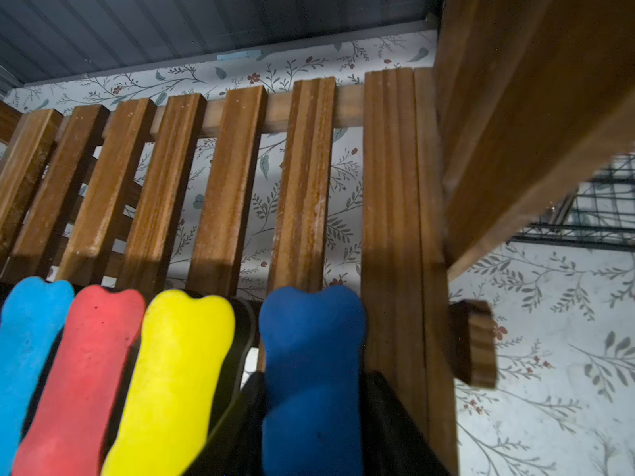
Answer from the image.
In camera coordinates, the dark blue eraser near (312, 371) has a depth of 8.6 cm.
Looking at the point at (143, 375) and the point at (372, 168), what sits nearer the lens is the point at (143, 375).
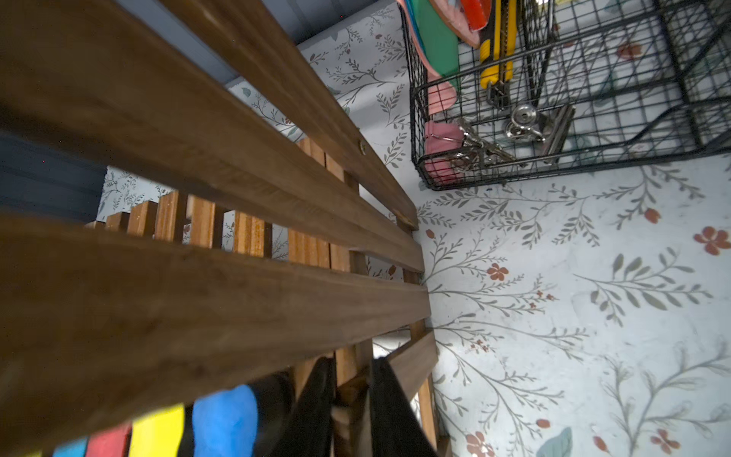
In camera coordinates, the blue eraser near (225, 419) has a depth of 10.2 cm.
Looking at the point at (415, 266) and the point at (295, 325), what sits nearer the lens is the point at (295, 325).
